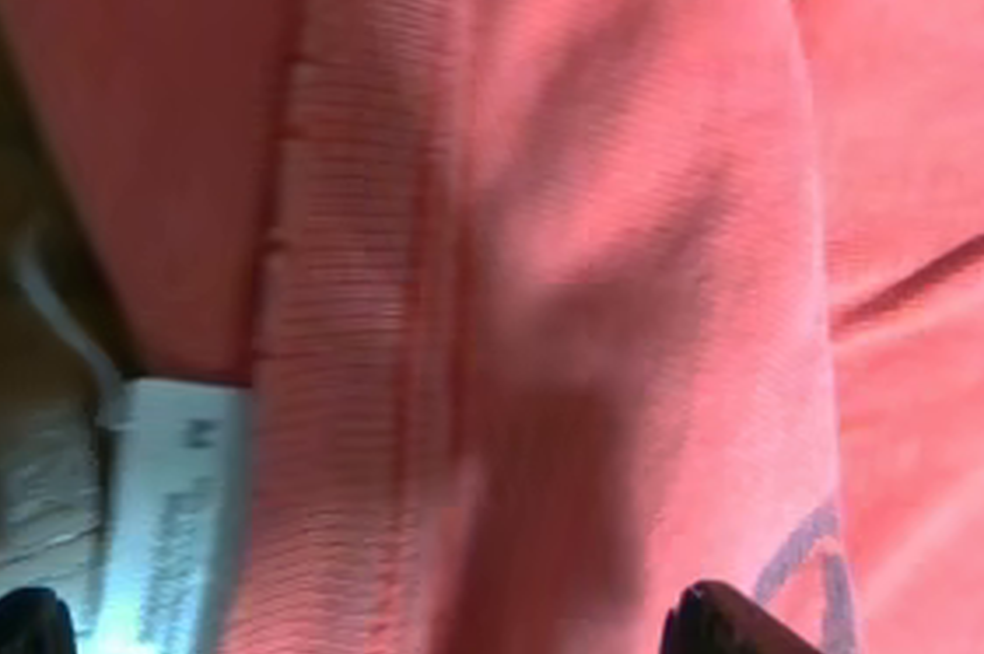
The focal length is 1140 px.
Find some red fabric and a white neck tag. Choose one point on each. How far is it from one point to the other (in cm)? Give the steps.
Red fabric: pixel (726, 15), depth ≈ 12.2 cm
White neck tag: pixel (180, 452), depth ≈ 10.9 cm
Difference in the image plane ≈ 7.2 cm
Depth difference = 12.2 - 10.9 = 1.3 cm
Straight-line distance = sqrt(difference in the image plane^2 + depth difference^2) = sqrt(7.2^2 + 1.3^2) = 7.3 cm
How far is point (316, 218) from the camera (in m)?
0.109
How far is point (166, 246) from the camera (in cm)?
10.8
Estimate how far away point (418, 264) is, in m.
0.113
